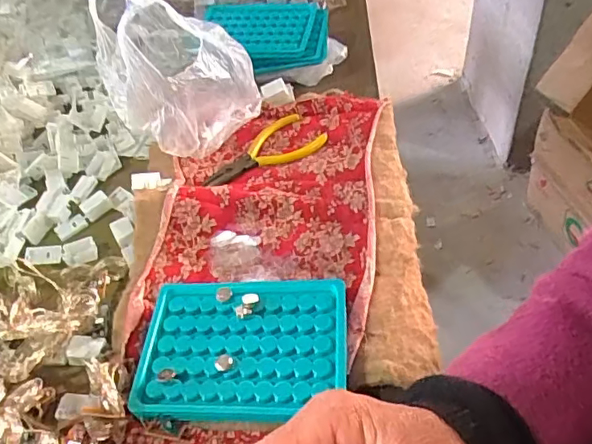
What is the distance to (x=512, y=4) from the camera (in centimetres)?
124.9

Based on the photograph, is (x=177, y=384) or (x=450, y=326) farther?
(x=450, y=326)

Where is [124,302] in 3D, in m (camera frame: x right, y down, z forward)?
(-0.125, 0.058, 0.388)

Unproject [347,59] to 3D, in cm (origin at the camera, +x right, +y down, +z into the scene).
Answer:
(5.6, -17.7, 58.7)

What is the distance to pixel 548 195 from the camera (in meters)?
1.244

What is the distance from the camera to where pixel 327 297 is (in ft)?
1.201

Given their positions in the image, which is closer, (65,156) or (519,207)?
(65,156)

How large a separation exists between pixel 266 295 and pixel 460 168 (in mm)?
1205

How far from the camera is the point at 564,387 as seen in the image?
267 millimetres

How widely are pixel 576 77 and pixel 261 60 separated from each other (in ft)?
2.643

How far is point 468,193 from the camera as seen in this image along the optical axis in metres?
1.400

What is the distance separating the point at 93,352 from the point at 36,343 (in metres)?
0.038

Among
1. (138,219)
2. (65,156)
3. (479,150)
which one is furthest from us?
(479,150)

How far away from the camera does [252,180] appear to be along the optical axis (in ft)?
1.574

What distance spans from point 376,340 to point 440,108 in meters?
1.418

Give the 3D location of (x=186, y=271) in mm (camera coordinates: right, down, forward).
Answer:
(-86, 39, 419)

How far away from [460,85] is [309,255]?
142.8 cm

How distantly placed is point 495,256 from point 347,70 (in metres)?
0.832

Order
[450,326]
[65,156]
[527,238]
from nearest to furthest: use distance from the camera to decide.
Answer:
[65,156] < [450,326] < [527,238]

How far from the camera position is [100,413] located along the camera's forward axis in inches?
12.51

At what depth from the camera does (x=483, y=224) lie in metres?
1.334

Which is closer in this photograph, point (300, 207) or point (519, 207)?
point (300, 207)

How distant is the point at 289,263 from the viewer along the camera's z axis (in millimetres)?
416
